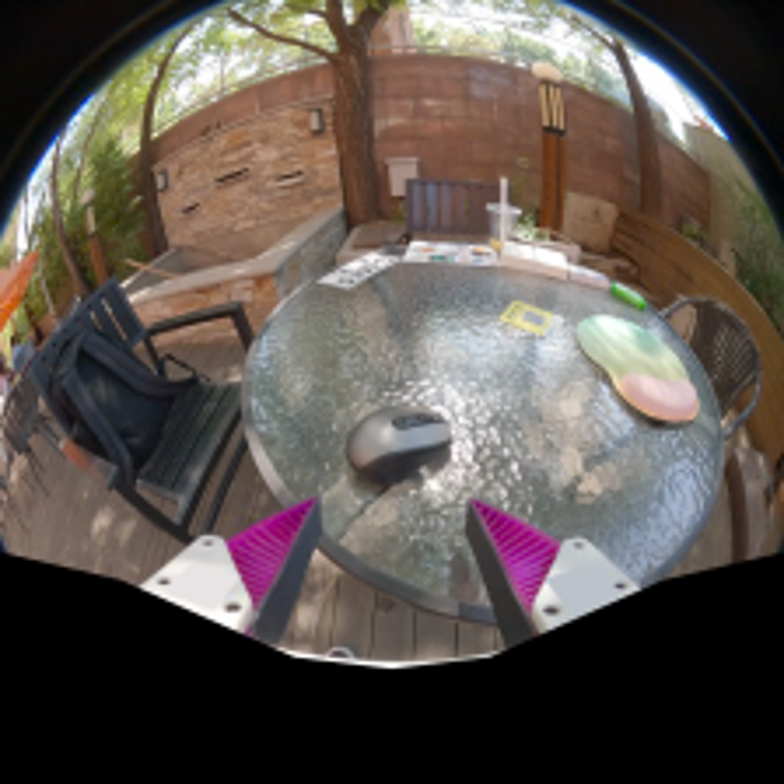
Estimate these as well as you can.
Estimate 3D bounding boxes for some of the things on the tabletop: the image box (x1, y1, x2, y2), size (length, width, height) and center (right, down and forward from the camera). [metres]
1. black computer mouse: [346, 406, 452, 483], [0.084, 0.047, 0.035], [0.005, 0.044, 0.253] m

